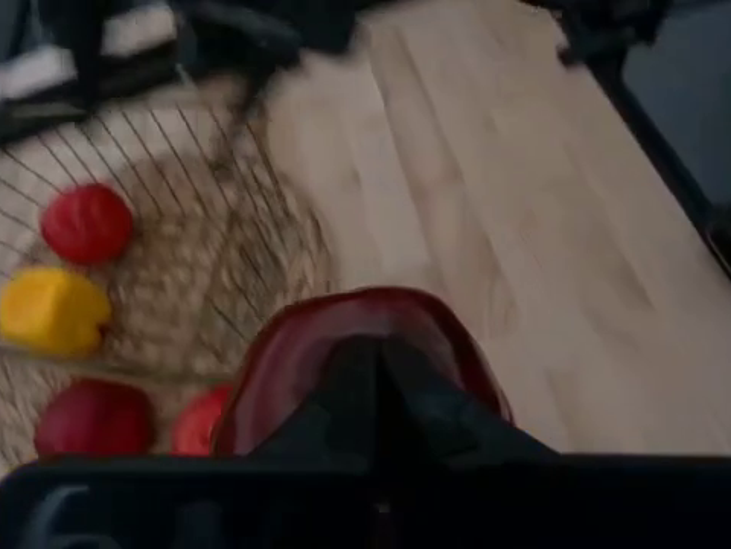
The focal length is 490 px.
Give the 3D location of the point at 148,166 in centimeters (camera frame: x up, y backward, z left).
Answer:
(12.2, -54.5, 24.7)

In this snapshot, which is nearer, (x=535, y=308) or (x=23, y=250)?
(x=535, y=308)

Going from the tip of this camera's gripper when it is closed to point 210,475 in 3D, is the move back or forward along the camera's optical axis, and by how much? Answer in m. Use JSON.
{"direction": "back", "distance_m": 0.076}

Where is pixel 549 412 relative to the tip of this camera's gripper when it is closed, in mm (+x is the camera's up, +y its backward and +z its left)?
(-78, -250, -127)

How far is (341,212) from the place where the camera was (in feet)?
1.554

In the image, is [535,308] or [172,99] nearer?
[535,308]

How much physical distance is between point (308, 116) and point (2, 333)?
0.360 metres

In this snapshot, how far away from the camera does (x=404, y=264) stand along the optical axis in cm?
43.6

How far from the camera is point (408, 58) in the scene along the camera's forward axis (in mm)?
554

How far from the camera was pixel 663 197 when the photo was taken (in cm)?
42.0

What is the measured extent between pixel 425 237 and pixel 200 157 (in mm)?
271

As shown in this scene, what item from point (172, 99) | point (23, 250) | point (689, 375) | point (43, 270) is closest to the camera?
point (689, 375)

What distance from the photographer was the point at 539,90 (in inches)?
19.57

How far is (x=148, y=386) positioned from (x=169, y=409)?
0.032 m

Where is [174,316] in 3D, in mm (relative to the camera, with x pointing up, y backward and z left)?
(-39, -445, 177)

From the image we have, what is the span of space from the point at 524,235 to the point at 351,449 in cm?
39.4

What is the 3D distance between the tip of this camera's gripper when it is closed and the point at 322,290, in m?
0.319

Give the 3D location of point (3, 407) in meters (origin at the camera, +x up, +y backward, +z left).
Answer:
(-0.125, -0.437, 0.340)

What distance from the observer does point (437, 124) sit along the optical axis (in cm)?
50.2

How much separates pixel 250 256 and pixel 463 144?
232mm

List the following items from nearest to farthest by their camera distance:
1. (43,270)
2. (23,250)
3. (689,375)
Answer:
(689,375) → (43,270) → (23,250)

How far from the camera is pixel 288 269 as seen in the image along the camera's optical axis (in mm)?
443

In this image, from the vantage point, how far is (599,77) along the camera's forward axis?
0.491 metres

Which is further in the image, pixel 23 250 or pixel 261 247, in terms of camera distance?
pixel 23 250

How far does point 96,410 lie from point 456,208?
0.335m

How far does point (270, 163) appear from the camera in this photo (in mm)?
517

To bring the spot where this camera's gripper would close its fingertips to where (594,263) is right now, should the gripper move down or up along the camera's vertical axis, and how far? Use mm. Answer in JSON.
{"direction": "up", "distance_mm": 29}
